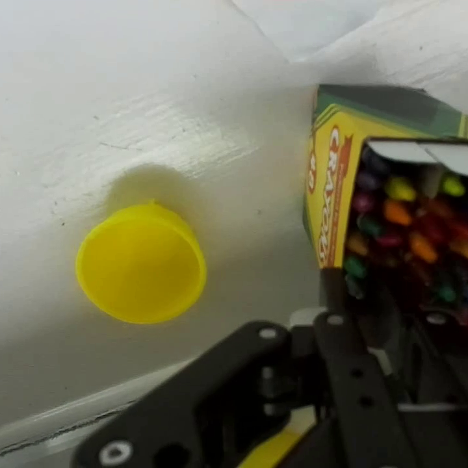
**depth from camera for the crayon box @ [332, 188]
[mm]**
Maybe 191 millimeters.

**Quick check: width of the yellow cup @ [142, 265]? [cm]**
Roughly 6.1 centimeters.

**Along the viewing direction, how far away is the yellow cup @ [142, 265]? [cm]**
Close to 25.4 centimeters.

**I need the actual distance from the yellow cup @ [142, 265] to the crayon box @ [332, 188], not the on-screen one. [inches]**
Somewhere around 4.6 inches.

